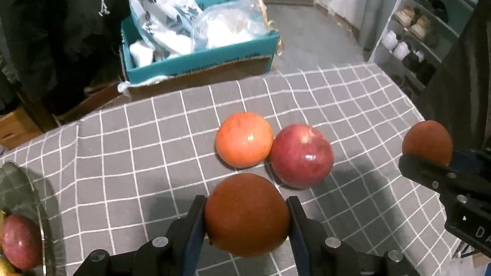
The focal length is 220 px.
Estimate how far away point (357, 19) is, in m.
1.29
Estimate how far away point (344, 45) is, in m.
1.21
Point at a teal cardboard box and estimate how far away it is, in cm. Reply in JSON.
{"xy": [204, 62], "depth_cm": 42.4}
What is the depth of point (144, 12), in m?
0.37
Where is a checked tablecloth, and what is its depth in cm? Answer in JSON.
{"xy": [140, 154], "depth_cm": 25.3}
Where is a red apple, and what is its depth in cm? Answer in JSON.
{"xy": [302, 155], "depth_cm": 21.7}
